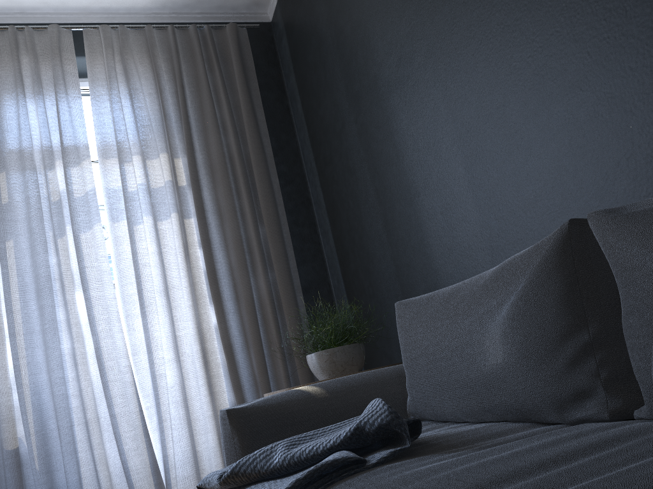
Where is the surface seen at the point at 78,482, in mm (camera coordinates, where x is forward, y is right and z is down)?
(2476, -1088, 1004)

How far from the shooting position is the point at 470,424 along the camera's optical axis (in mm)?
1420

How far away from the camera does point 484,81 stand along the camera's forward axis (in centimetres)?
174

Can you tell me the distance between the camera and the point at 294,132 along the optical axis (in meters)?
3.55

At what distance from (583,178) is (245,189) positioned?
6.57 feet

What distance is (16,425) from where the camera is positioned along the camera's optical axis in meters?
2.49

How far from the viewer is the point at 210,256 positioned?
2.95 metres

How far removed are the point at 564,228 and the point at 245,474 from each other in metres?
0.89

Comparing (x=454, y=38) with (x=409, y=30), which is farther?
(x=409, y=30)

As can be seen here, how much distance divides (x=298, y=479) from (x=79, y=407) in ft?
6.18

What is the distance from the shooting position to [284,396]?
178cm

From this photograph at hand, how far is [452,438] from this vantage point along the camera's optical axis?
47.2 inches

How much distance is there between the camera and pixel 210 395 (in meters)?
2.80

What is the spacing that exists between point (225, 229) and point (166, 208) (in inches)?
12.7

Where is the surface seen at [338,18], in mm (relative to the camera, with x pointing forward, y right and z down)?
(2703, 59, -1124)

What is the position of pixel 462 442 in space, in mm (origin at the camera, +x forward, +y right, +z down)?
(1145, 274, 383)

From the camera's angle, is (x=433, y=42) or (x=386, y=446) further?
(x=433, y=42)

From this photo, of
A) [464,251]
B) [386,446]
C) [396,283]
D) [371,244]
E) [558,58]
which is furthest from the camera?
[371,244]

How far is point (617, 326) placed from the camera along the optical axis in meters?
1.05

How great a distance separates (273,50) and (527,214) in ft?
8.32

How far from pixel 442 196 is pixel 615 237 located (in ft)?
3.81

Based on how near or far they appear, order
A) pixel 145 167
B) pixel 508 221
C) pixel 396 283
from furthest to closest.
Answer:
pixel 145 167 → pixel 396 283 → pixel 508 221

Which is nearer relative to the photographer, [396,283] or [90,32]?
[396,283]
